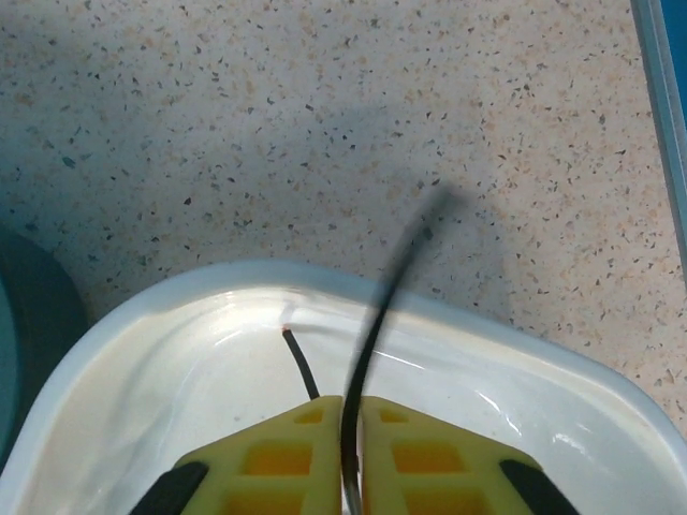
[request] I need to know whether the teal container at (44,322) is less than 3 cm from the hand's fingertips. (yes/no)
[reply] No.
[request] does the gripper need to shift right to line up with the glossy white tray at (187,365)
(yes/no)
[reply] No.
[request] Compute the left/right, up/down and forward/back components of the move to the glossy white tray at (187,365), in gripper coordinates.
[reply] 5.6 cm to the left, 2.4 cm down, 4.6 cm forward.
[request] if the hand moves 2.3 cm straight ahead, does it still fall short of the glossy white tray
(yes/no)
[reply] Yes.
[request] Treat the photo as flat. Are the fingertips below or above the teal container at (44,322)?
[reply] Below.
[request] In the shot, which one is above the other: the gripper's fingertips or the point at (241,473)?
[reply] The gripper's fingertips.
